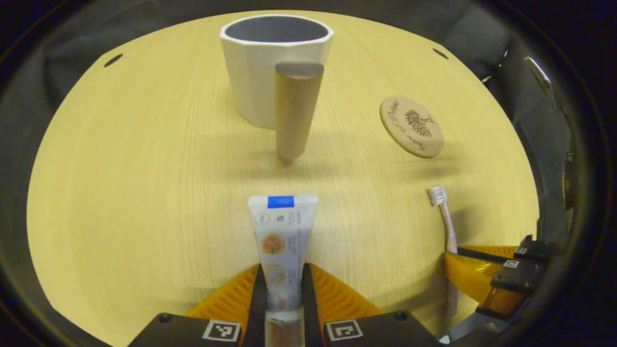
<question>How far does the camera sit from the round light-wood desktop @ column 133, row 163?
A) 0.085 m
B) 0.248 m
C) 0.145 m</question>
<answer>C) 0.145 m</answer>
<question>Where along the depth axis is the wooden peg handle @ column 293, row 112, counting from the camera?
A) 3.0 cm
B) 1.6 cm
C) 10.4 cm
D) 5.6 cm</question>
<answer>C) 10.4 cm</answer>
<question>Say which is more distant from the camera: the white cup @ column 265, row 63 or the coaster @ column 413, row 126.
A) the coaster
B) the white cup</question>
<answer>A) the coaster</answer>
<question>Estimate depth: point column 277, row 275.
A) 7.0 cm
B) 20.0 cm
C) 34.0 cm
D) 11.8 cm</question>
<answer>D) 11.8 cm</answer>
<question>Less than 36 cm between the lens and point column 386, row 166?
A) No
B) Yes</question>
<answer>B) Yes</answer>
